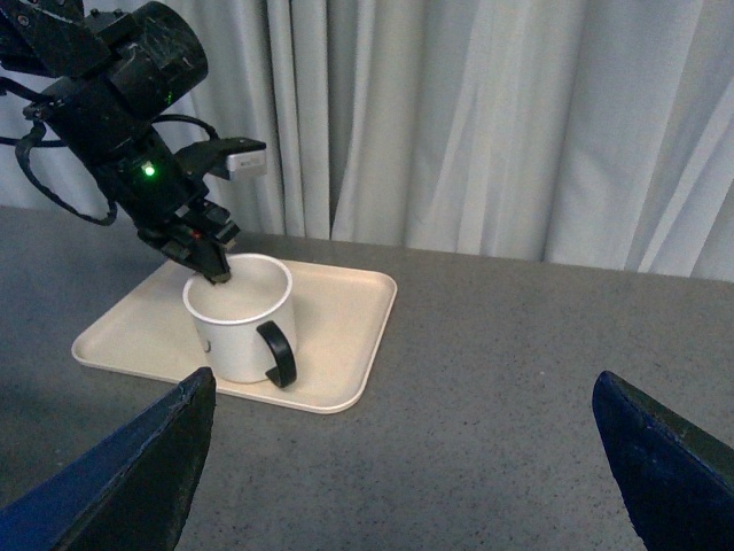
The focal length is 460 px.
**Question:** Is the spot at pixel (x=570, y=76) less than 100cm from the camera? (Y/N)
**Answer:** Y

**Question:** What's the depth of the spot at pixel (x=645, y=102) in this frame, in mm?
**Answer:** 454mm

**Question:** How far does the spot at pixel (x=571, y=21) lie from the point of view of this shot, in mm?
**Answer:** 467mm

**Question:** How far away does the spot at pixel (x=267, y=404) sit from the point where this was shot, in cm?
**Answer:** 40.7cm

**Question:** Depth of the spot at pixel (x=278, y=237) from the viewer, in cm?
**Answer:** 69.3cm

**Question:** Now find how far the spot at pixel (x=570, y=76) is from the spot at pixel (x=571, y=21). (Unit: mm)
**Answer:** 54mm

